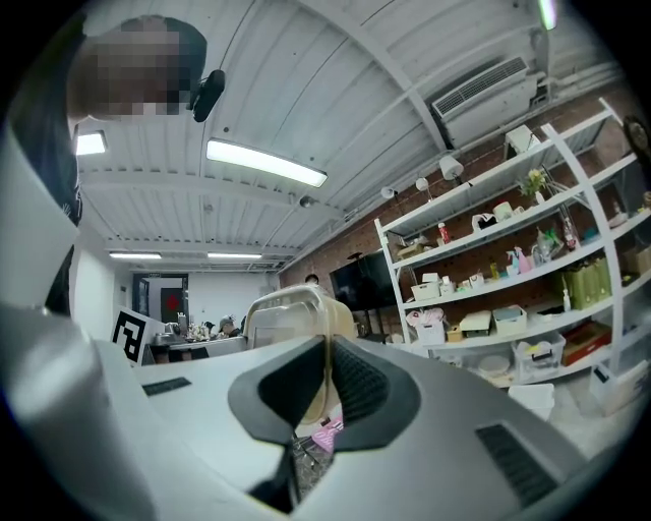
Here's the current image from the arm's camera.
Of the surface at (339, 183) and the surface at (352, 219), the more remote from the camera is the surface at (352, 219).
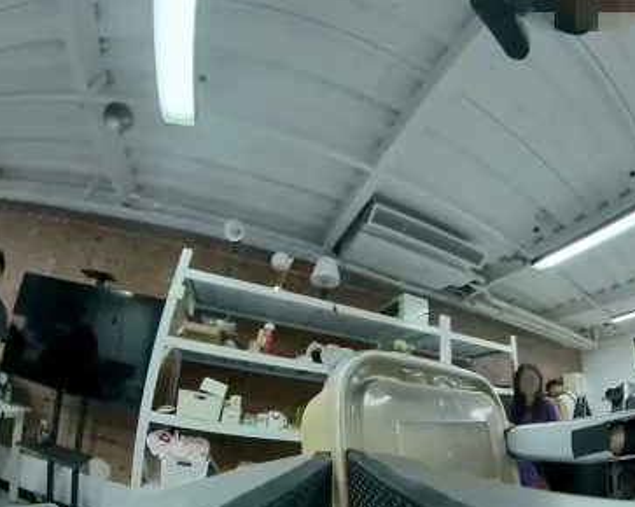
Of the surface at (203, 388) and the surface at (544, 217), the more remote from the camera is the surface at (544, 217).
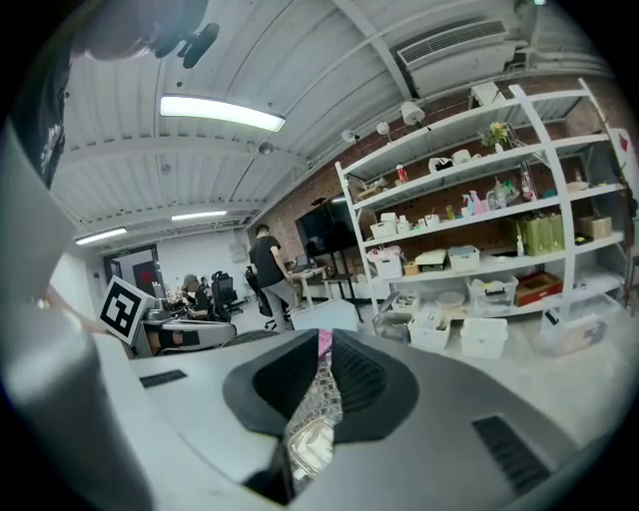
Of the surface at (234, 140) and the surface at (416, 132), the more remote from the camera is the surface at (234, 140).
